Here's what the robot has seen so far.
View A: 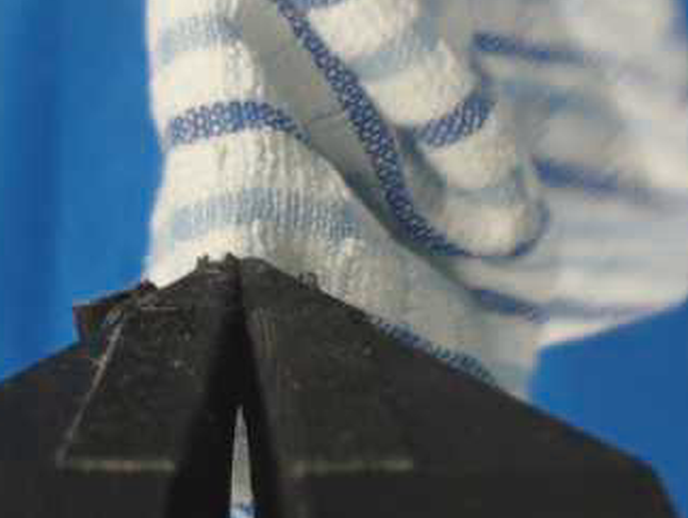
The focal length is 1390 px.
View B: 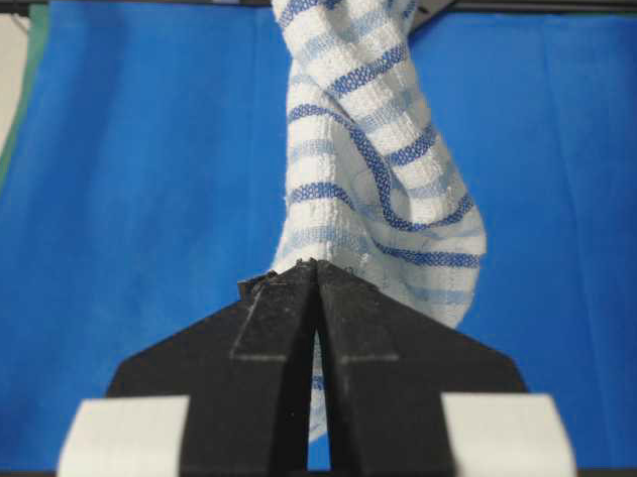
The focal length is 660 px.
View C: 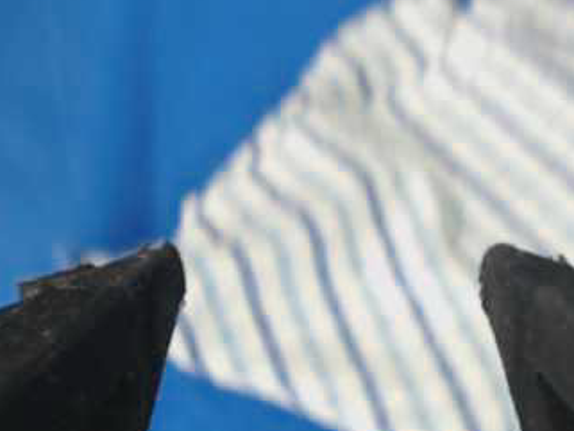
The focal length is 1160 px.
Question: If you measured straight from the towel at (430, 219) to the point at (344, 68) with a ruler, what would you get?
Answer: 0.07 metres

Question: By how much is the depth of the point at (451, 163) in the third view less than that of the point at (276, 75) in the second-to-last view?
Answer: 0.18 metres

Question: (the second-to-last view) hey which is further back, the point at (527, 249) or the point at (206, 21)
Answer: the point at (206, 21)

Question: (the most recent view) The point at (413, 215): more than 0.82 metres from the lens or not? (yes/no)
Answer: no

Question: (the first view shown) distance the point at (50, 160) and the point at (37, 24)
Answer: 0.04 metres

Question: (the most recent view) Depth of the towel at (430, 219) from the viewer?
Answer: 0.42 metres

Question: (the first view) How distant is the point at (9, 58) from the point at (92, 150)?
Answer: 0.04 metres

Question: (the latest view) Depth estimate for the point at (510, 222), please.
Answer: 0.42 metres

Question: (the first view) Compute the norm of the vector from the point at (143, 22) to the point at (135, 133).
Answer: 0.03 metres

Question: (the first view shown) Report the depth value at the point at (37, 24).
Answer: 0.38 metres

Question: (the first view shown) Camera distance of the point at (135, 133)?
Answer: 0.38 metres

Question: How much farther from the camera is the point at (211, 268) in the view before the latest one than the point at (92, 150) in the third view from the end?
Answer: 0.15 metres

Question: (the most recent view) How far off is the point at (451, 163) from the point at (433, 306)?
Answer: 0.06 metres

